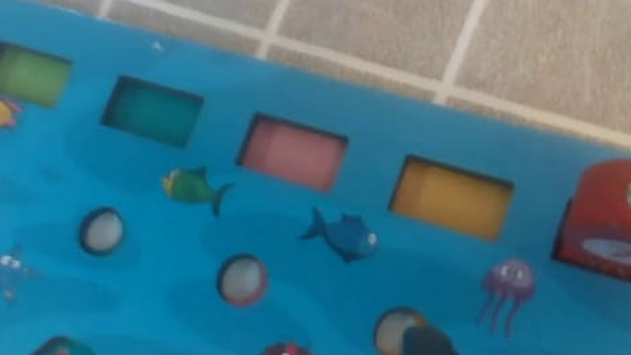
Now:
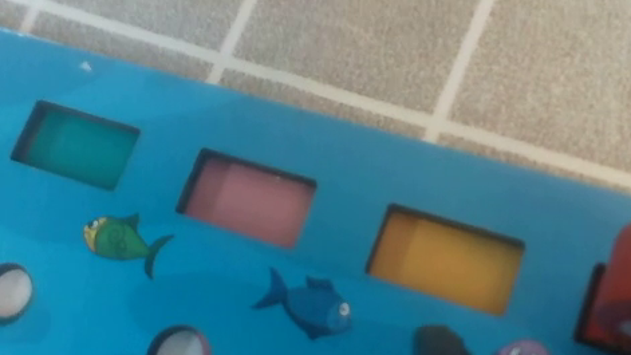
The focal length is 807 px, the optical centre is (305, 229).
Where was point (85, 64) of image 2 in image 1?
[156, 44]
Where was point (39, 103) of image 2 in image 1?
[120, 77]
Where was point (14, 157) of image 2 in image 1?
[102, 122]
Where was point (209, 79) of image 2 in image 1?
[258, 54]
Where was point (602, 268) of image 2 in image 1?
[570, 202]
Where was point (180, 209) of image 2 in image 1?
[238, 162]
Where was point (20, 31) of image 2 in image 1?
[99, 16]
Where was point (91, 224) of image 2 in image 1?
[168, 175]
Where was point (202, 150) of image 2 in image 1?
[255, 113]
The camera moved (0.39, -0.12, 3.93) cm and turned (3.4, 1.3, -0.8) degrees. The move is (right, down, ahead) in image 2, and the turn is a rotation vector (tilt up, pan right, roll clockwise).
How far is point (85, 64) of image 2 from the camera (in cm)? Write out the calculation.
In image 1: (156, 44)
Lens distortion: small
With the camera's turn undone = (156, 44) rotated by (-3.4, -1.3, 0.8) degrees = (141, 91)
Disparity in x = 141 - 85 = 56 px
Pixels from centre = 141 - 305 = -164 px
Depth = (focal length * move right - pixels from centre * move ahead) / disparity = (807 * 0.39 - (-164) * 3.93) / 56 = (314.73 - (-644.52)) / 56 = 959.25 / 56 = 17.1 cm
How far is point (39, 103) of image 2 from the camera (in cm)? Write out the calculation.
In image 1: (120, 77)
Lens distortion: small
With the camera's turn undone = (120, 77) rotated by (-3.4, -1.3, 0.8) degrees = (104, 123)
Disparity in x = 104 - 39 = 65 px
Pixels from centre = 104 - 305 = -201 px
Depth = (focal length * move right - pixels from centre * move ahead) / disparity = (807 * 0.39 - (-201) * 3.93) / 65 = (314.73 - (-789.93)) / 65 = 1104.66 / 65 = 17.0 cm
